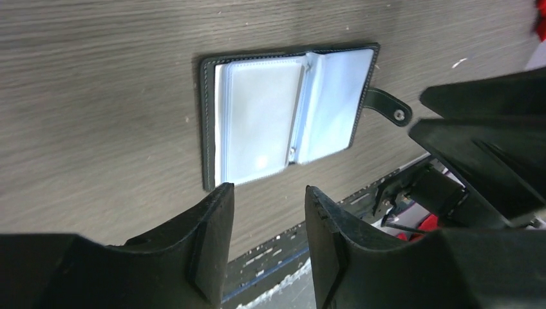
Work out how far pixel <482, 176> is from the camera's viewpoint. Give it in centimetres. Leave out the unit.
17.0
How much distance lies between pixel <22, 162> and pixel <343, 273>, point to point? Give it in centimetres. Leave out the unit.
15.6
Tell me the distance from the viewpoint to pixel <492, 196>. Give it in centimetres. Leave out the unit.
17.0
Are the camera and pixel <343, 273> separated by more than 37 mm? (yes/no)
yes
